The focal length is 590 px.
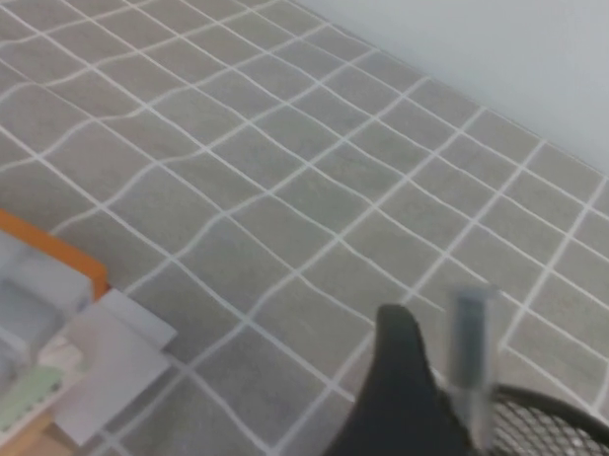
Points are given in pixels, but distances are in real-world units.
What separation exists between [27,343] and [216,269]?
0.10 m

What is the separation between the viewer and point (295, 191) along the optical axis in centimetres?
32.9

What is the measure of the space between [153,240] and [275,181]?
0.258 feet

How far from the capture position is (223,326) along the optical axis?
10.43 inches

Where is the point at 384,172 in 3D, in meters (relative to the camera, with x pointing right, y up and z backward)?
(0.048, 0.034, -0.360)

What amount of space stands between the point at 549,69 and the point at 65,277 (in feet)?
1.10

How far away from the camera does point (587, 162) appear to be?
41.9 centimetres

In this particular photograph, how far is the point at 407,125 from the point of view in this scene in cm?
40.1

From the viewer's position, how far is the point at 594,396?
28.9 cm

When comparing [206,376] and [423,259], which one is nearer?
[206,376]

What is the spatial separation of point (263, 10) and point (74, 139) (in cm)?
20.2

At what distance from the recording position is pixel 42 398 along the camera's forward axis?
205mm

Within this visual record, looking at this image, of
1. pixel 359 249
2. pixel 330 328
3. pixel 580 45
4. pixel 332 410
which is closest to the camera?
pixel 332 410

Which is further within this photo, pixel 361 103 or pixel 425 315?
pixel 361 103

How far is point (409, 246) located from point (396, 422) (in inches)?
10.02

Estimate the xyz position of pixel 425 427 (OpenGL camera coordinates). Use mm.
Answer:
(14, -23, -70)

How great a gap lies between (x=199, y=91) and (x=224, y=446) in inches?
8.94

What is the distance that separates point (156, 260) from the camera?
28.1 centimetres

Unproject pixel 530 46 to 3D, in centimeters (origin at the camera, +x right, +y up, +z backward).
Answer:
(14.9, 12.0, -40.0)

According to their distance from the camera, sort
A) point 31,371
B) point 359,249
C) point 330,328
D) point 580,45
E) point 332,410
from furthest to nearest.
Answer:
point 580,45 → point 359,249 → point 330,328 → point 332,410 → point 31,371

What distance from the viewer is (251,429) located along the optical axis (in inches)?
9.27

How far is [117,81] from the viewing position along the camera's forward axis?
364 mm

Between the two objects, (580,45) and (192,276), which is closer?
(192,276)
